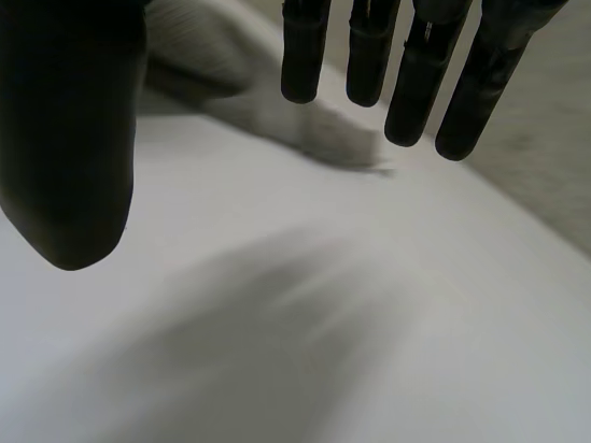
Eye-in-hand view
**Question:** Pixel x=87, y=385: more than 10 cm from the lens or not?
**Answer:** Yes

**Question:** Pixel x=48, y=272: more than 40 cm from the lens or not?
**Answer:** No

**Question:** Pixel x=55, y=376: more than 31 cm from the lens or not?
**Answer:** No

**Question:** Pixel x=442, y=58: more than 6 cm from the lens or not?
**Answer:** Yes

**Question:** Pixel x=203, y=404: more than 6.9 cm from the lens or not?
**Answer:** Yes

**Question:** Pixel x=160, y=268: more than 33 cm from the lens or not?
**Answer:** No

